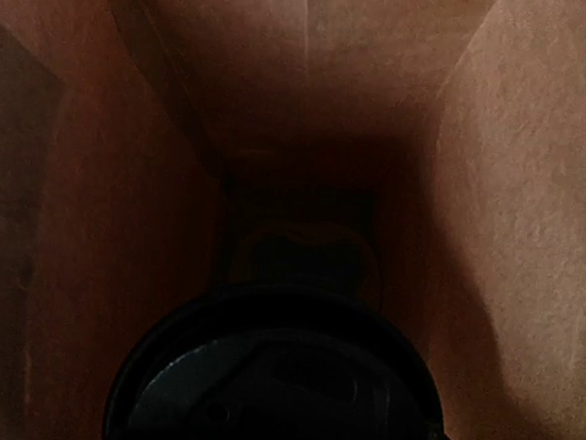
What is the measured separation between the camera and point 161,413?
8.0 cm

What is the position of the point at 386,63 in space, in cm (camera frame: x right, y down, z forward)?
(3.9, -6.5, 16.4)

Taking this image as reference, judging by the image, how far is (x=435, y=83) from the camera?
0.568 feet

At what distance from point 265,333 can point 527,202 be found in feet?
0.275

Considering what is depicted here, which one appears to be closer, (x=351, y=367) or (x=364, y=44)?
(x=351, y=367)

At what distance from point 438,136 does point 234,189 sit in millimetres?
155

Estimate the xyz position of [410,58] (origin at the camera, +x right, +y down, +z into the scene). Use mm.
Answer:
(48, -65, 159)

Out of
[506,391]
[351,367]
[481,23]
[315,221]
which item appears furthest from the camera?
[315,221]

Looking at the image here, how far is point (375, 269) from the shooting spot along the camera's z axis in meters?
0.285

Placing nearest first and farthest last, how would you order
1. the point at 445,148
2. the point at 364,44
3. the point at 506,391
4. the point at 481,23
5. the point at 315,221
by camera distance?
the point at 506,391
the point at 481,23
the point at 364,44
the point at 445,148
the point at 315,221

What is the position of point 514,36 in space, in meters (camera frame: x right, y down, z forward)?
(0.070, -0.058, 0.113)

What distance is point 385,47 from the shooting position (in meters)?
0.154

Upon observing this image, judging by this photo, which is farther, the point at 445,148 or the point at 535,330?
the point at 445,148

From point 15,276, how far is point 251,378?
0.229 feet

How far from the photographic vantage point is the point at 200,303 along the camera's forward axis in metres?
0.095

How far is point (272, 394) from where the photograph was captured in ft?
0.276

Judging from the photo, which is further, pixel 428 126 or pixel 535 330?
pixel 428 126

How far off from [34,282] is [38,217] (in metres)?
0.019

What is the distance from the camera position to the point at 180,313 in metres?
0.094

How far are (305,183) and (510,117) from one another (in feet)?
0.601

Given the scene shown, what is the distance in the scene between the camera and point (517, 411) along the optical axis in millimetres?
102

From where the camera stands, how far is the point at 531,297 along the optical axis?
106 mm
